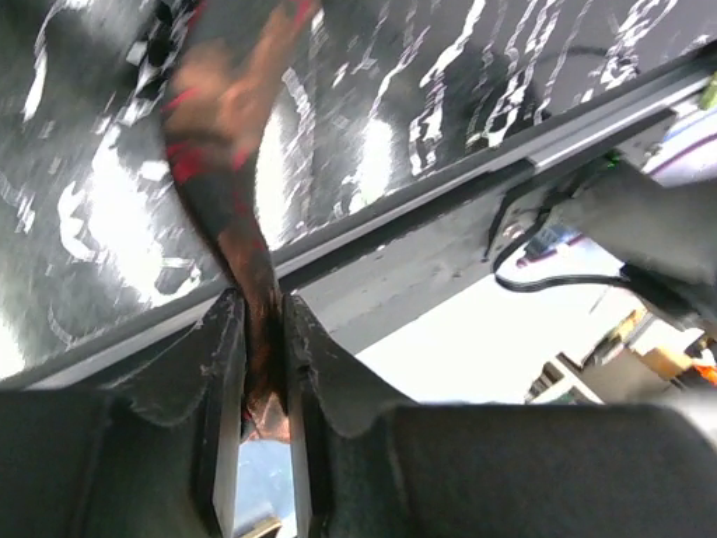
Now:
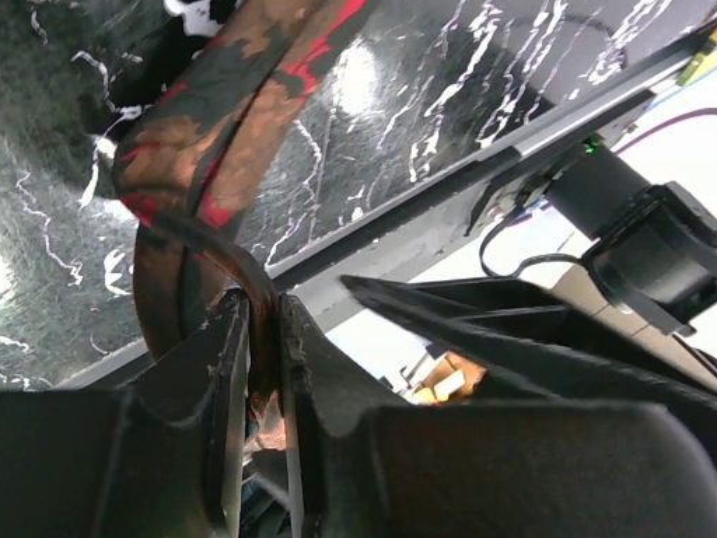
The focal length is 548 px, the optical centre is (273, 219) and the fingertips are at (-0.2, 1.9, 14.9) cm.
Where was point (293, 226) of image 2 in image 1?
[287, 203]
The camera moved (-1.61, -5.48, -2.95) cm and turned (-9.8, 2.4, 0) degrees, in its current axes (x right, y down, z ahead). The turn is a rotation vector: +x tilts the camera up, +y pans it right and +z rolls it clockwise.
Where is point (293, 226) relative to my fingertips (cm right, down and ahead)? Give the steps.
Same point in image 1: (287, 203)
Lens distortion: small
With the camera's turn undone = (287, 203) rotated by (9.8, -2.4, 0) degrees = (264, 108)
Disparity in y = 108 − 226 = -118 px
Pixels from centre = 108 − 219 = -111 px
Depth = (focal length × move down − pixels from centre × move ahead) / disparity = (548 × (-5.48) − (-111) × (-2.95)) / (-118) = (-3003.04 − 327.45) / (-118) = -3330.49 / (-118) = 28.2 cm
Right of the camera = (x − centre x) × depth / focal length = (293 − 273) × 28.2 / 548 = 1.0 cm
Down from the camera = (y − centre y) × depth / focal length = (226 − 219) × 28.2 / 548 = 0.4 cm
Offset = (right, down, depth) − fingertips = (1.0, 0.4, 28.2) − (-0.2, 1.9, 14.9) = (1.2, -1.5, 13.3) cm
Between the fingers? no
